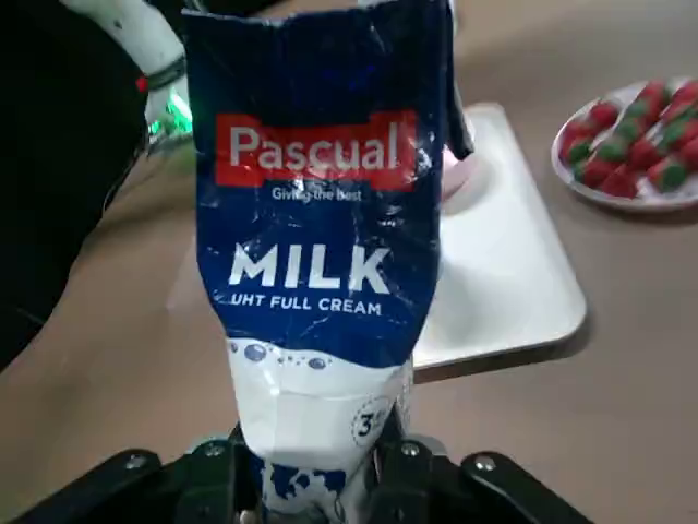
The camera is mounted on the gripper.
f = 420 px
The range from the camera to point x=388, y=197 is 9.9 centimeters.
By my estimate, point x=305, y=243 is 10.3 centimeters from the camera.
Depth comparison of point x=422, y=28 and point x=155, y=174: the farther is point x=155, y=174.
From the viewpoint of this photo, point x=58, y=204 is 85.2 centimeters away.
